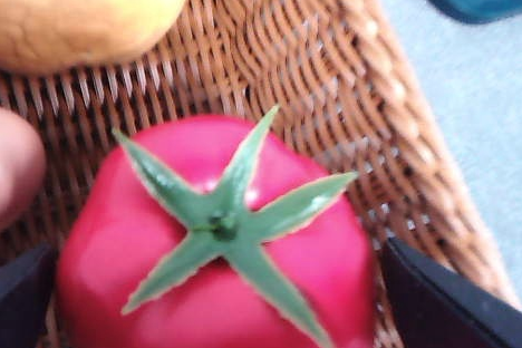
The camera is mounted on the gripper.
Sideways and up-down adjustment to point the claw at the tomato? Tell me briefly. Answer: Jog 0.3 centimetres left and 0.4 centimetres down.
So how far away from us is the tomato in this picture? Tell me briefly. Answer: Roughly 10.2 centimetres from the viewpoint.
